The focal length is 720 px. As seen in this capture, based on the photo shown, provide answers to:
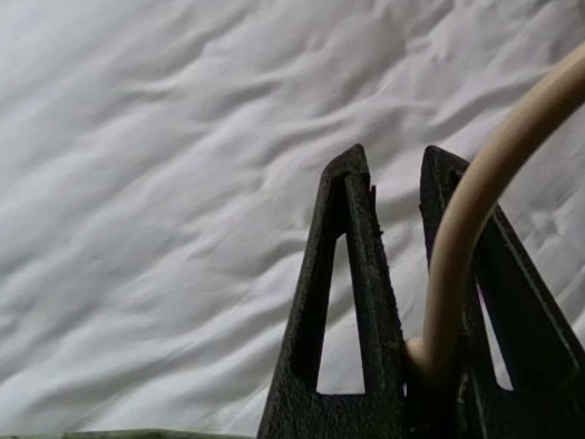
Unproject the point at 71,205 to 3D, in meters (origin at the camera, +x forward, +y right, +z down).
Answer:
(0.562, -0.167, -0.011)

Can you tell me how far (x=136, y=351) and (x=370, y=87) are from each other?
0.281 metres

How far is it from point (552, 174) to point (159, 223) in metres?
0.304

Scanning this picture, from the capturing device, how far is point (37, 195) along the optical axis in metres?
0.567

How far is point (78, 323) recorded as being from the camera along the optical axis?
520mm

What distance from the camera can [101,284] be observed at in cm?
53.2

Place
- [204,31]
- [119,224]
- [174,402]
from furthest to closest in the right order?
[204,31]
[119,224]
[174,402]

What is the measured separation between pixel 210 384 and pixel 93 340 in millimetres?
89

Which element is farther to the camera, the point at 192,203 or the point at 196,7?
the point at 196,7

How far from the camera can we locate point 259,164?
0.573 m

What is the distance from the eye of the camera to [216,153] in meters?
0.579

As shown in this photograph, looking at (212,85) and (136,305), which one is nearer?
(136,305)

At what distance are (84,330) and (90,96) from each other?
0.666 feet

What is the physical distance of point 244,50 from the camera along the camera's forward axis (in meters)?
0.626

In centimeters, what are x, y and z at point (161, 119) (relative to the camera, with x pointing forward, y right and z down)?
(59.6, -10.7, -8.2)

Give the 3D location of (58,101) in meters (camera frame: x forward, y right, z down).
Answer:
(0.608, -0.193, -0.097)

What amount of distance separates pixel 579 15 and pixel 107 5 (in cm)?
42.2

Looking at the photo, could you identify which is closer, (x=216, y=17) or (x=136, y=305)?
(x=136, y=305)

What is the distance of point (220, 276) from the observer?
53.2 centimetres

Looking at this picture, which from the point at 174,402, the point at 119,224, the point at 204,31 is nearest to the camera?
the point at 174,402

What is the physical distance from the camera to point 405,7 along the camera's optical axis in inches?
25.07

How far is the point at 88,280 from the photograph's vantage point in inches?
21.03

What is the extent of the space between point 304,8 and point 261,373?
33.0cm
